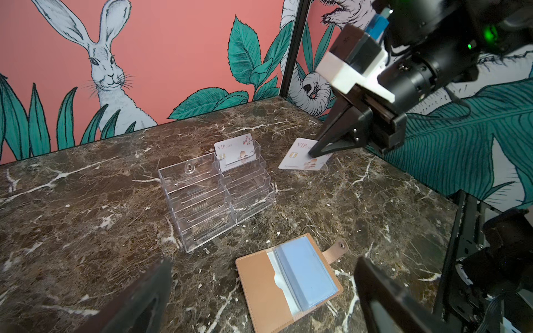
how far is the tan card holder at [271, 315] off the gripper centerline, left or right? Tell me briefly.
=> 1.7 centimeters to the right.
How far is the tan card holder at [271, 315] displaced vertically from the end effector's aim, in the end effector frame? Tell me briefly.
=> 22.0 centimeters down in the wrist view.
What distance along the pointing axis separates the jaws from the tan card holder at [271, 315]? Tell me briefly.
=> The tan card holder at [271, 315] is 8.7 centimeters ahead.
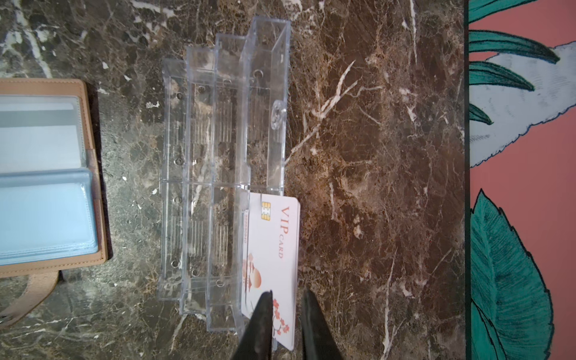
how far is the whitish VIP card at [271, 239] off the gripper centerline, left or right? Tell me briefly.
=> 0.8 centimeters to the left.
What distance along the pointing axis separates the jaws from the whitish VIP card at [271, 239]? Tell me briefly.
=> The whitish VIP card at [271, 239] is 4.3 centimeters ahead.
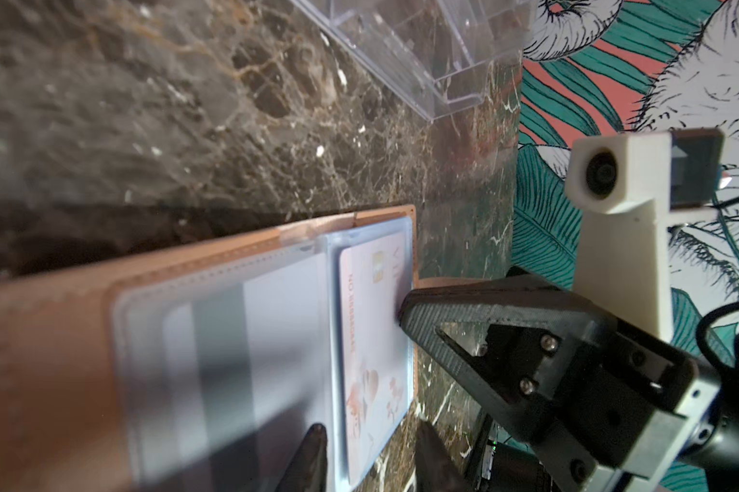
how far is the white card at [376, 275] off the gripper centerline, left or right? Tell me briefly.
=> 0.5 centimeters to the right.
What distance along the pointing axis separates the jaws from the white card at [376, 275]? Tell me briefly.
=> The white card at [376, 275] is 5.2 centimeters ahead.
